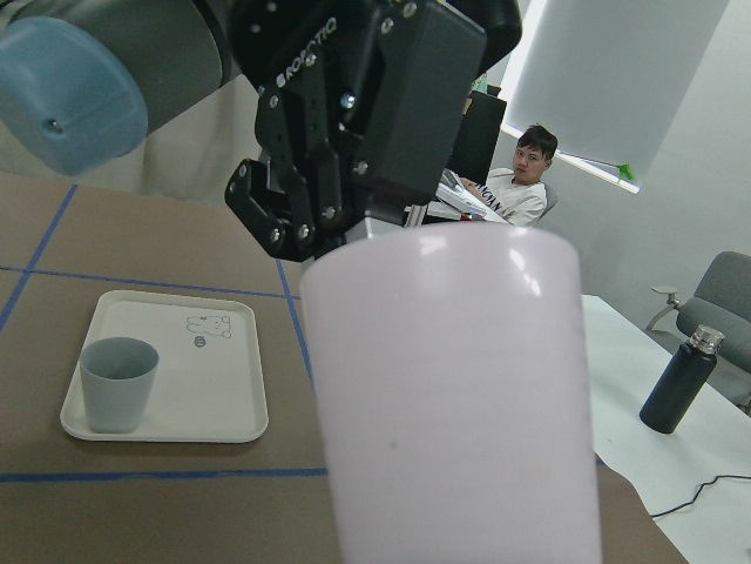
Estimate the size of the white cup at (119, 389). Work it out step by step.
True span: about 10.3 cm
Edge pixels: (119, 337), (119, 432)
Apparent span = 432 - 337 = 95 px
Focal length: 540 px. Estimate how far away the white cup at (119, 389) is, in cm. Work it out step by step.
Distance from the camera = focal length * true span / apparent span = 540 * 10.3 / 95 = 58.5 cm
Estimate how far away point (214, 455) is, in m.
0.600
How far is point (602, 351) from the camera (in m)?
1.356
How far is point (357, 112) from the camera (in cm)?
18.6
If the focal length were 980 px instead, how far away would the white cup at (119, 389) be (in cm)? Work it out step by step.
Distance from the camera = focal length * true span / apparent span = 980 * 10.3 / 95 = 106.3 cm
